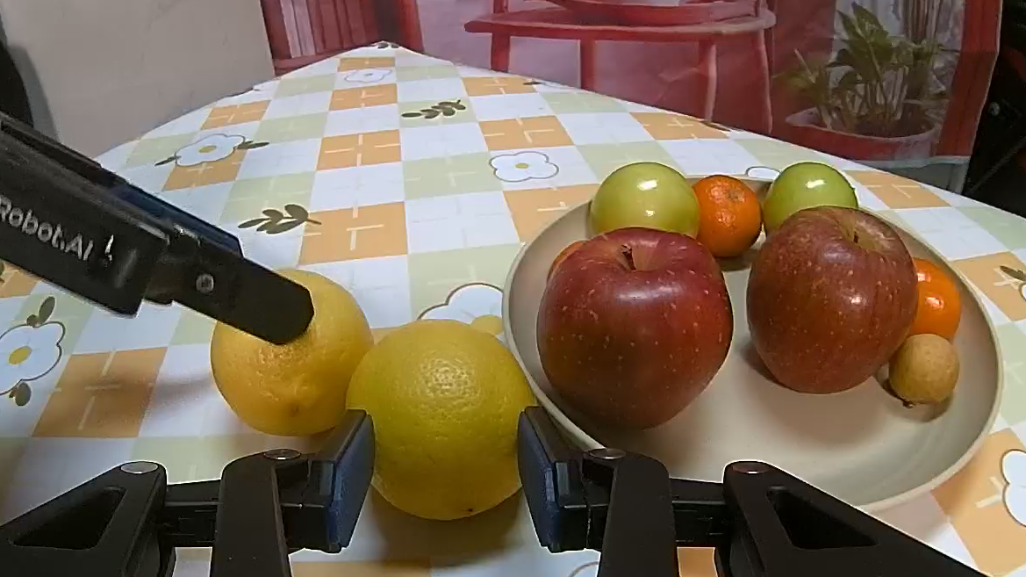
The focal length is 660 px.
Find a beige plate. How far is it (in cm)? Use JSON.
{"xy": [858, 445], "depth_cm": 18.5}
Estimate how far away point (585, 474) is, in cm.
10.4
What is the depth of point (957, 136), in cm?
92.3
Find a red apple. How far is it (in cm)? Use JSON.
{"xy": [634, 330], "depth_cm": 17.4}
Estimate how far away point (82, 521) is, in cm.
7.4
